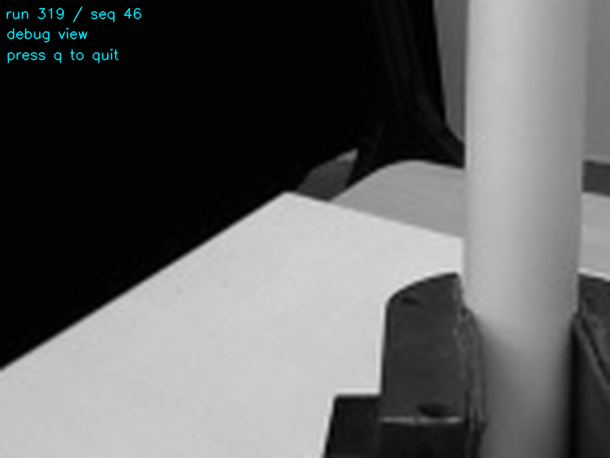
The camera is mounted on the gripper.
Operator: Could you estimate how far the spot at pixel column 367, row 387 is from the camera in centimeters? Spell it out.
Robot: Thirty-seven centimetres.
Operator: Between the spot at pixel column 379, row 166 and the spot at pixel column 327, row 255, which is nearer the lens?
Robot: The spot at pixel column 327, row 255.
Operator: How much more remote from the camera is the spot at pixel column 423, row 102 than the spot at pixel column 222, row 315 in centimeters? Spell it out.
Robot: One hundred one centimetres.
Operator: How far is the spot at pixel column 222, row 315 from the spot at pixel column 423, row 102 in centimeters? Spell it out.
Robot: One hundred seven centimetres.
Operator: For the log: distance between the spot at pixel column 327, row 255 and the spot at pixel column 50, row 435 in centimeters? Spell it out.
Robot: Seventeen centimetres.
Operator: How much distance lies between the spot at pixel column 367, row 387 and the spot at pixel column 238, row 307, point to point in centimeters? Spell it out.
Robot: Twelve centimetres.
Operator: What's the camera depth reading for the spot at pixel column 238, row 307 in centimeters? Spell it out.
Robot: Forty-seven centimetres.
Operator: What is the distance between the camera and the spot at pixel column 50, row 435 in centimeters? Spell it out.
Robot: Forty-two centimetres.
